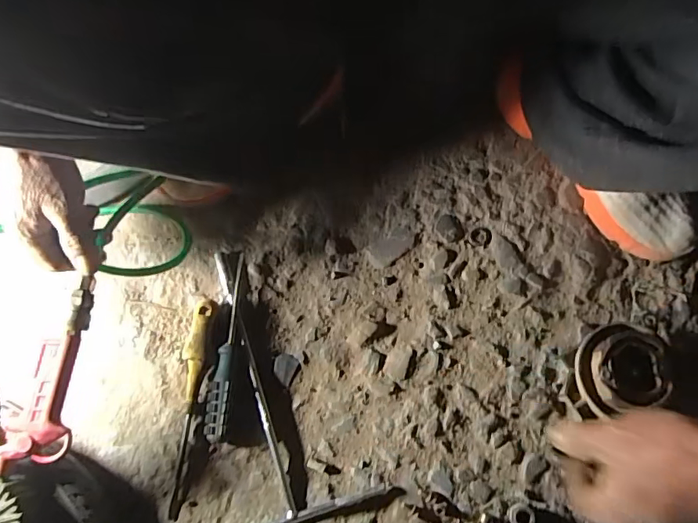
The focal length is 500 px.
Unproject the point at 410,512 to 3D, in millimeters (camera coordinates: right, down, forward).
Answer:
(61, 248, 470)

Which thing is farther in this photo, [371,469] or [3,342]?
[3,342]

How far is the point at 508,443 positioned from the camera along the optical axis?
1.626 ft

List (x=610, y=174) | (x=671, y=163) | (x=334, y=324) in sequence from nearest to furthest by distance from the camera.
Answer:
(x=671, y=163), (x=610, y=174), (x=334, y=324)

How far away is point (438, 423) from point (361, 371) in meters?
0.096

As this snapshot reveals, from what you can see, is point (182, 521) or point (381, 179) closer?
point (182, 521)

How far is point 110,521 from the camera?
0.449m

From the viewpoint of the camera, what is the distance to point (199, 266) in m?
0.565

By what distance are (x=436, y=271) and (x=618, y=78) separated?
240 mm

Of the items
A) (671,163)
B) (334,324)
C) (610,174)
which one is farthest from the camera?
(334,324)

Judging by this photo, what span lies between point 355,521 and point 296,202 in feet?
1.143

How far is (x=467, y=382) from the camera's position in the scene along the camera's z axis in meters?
0.516

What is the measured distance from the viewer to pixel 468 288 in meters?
0.547

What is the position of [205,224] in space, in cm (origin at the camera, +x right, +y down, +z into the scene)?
(-16.2, -4.0, 58.0)

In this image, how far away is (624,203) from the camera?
52.3 centimetres

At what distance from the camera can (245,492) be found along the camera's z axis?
48.5 centimetres

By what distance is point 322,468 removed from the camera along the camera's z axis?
491mm

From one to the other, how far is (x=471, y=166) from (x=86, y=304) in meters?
0.424

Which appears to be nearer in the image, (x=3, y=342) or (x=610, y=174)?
(x=610, y=174)

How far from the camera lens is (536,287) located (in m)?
0.544

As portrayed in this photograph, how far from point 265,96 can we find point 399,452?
0.425 metres

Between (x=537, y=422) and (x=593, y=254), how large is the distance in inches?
7.74

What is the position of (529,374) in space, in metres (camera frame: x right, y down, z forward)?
(0.191, 0.120, 0.515)
